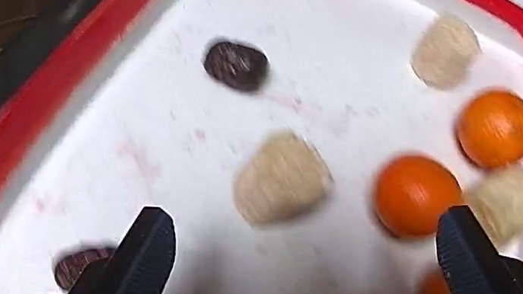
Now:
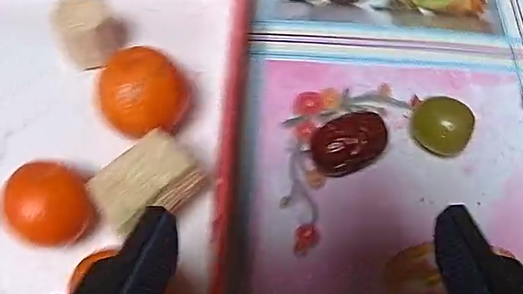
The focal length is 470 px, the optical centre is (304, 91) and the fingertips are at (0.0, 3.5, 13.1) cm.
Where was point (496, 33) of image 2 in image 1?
out of view
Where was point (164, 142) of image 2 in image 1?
out of view
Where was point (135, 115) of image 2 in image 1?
[507, 148]
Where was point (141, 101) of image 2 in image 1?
[516, 139]
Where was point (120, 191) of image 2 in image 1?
[509, 211]
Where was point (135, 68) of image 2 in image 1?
[516, 110]
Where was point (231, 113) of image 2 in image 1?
out of view
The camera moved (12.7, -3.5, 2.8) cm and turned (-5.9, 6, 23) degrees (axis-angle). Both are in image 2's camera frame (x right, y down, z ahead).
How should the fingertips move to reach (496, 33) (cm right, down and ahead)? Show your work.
In image 1: out of view, so can't triangulate
Depth by eye: about 23.2 cm
Right of the camera: about 10.1 cm
Down from the camera: about -3.0 cm
Offset = (right, down, depth) - fingertips = (10.1, -3.0, 23.2) - (0.0, 3.5, 13.1) = (10.1, -6.5, 10.1) cm
Between the fingers? no
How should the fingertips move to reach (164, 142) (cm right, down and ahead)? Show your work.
In image 1: out of view, so can't triangulate
Depth by eye: about 15.7 cm
Right of the camera: about -4.9 cm
Down from the camera: about 1.8 cm
Offset = (right, down, depth) - fingertips = (-4.9, 1.8, 15.7) - (0.0, 3.5, 13.1) = (-4.9, -1.7, 2.6) cm
Between the fingers? no
